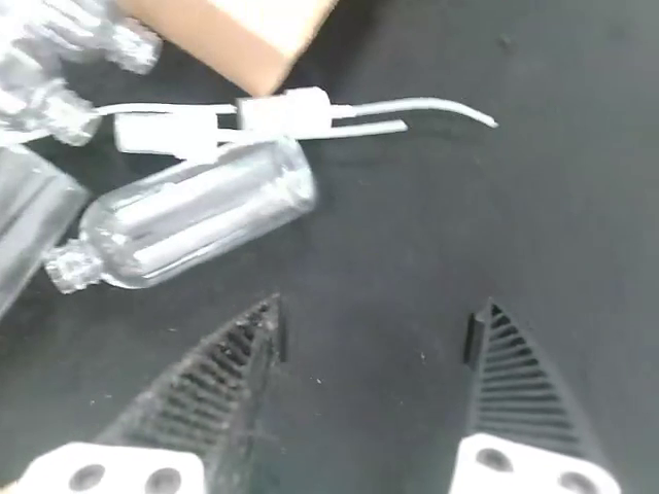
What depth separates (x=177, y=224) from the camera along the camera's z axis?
0.201 metres

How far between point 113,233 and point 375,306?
12.9 centimetres

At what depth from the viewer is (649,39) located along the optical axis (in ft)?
1.087

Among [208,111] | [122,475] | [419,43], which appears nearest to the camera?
[122,475]

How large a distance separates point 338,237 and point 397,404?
0.092 meters

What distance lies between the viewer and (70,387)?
0.652 feet

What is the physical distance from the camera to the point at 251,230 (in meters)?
0.217

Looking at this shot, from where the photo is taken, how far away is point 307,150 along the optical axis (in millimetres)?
241

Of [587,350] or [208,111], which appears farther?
[587,350]

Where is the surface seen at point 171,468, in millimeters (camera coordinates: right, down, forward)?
(-24, 36, 75)

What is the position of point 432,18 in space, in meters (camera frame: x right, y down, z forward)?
(0.064, -0.132, 0.276)

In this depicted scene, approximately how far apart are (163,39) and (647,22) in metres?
0.333

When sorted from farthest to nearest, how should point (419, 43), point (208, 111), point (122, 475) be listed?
point (419, 43) → point (208, 111) → point (122, 475)

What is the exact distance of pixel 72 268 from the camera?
18.7cm

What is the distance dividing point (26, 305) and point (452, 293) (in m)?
0.205

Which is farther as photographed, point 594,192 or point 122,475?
point 594,192

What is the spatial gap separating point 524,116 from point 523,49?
0.144 ft

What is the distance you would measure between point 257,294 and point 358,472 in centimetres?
10.1

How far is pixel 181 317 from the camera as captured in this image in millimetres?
214

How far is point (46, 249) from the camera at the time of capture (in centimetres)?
19.5

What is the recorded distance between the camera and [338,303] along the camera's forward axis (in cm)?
23.8

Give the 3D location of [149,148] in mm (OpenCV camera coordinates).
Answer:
(-73, -40, 199)

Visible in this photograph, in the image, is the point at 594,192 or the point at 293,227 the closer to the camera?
the point at 293,227
